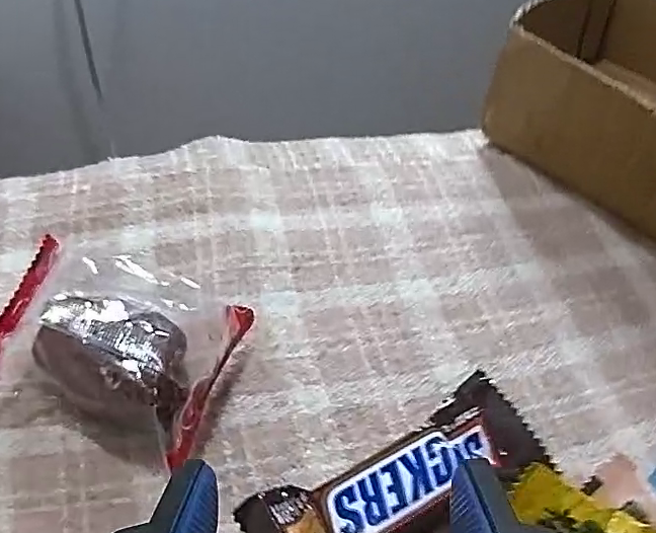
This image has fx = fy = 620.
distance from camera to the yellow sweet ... 14.3 cm
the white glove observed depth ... Not in this picture
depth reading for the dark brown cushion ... Dark brown cushion not visible
